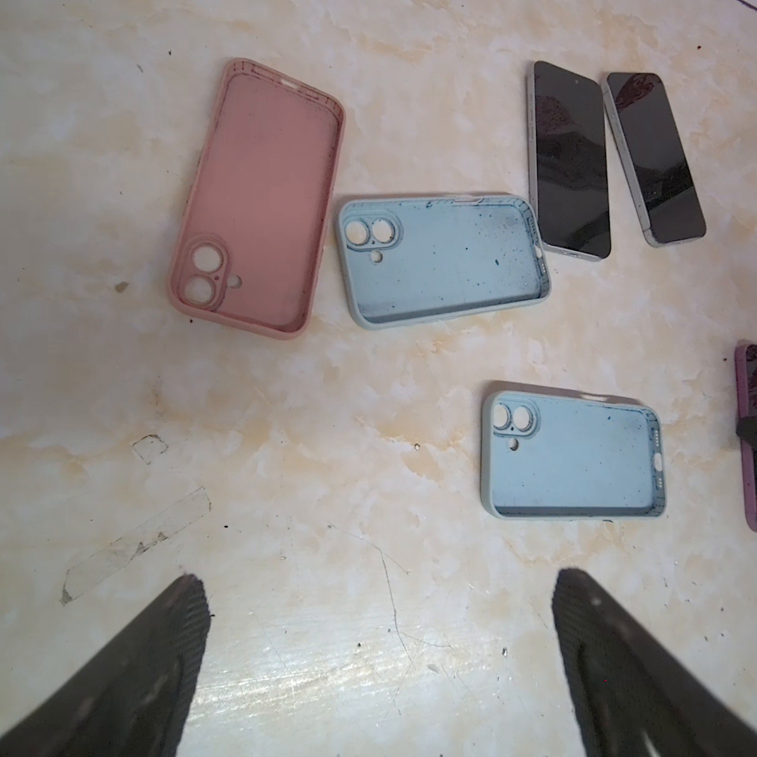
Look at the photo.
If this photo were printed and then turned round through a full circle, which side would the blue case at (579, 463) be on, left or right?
Right
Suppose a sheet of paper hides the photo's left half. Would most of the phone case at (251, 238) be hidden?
Yes
